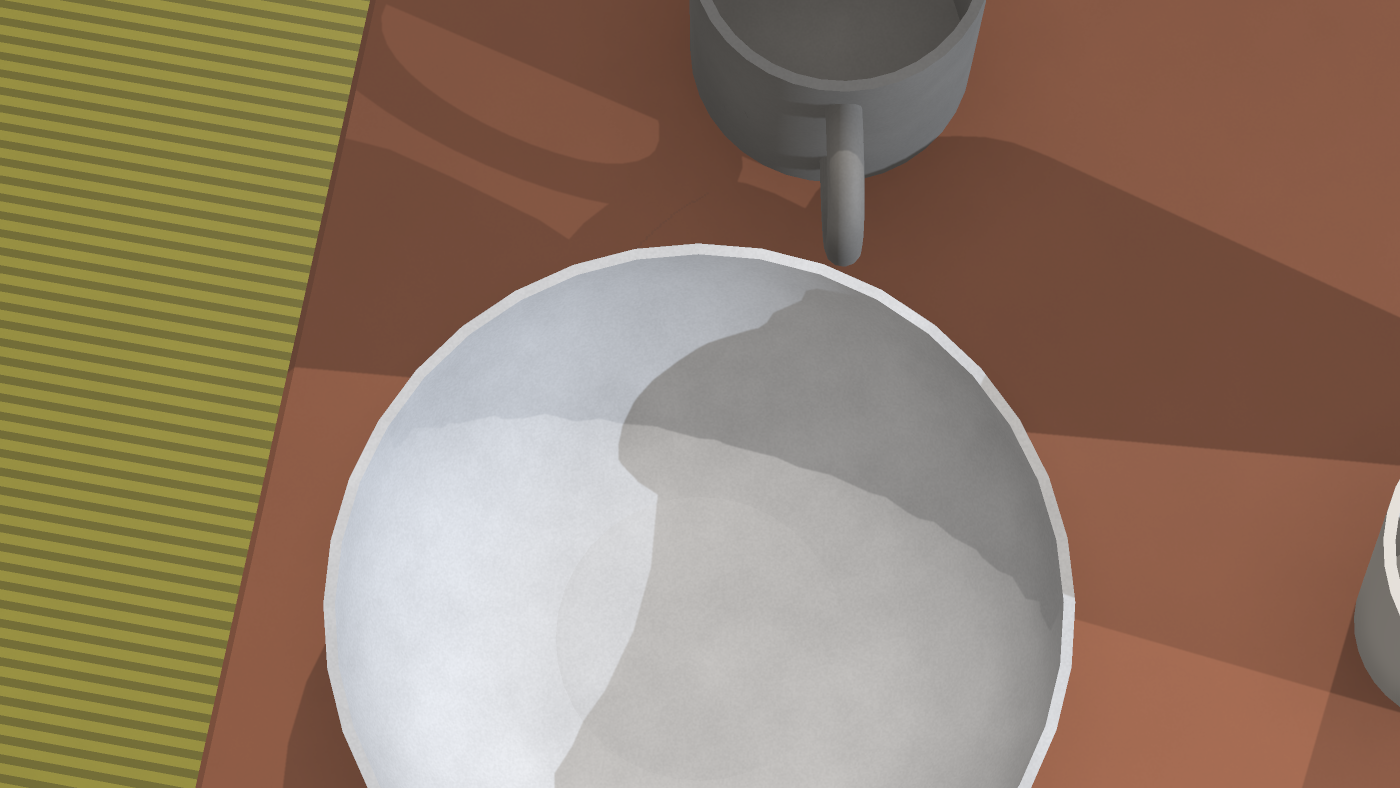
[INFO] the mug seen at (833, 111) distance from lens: 86.7 centimetres
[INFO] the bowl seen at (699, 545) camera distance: 90.1 centimetres
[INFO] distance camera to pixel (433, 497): 88.4 centimetres
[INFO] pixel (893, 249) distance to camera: 92.6 centimetres
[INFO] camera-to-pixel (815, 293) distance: 87.9 centimetres
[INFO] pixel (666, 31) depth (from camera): 94.3 centimetres
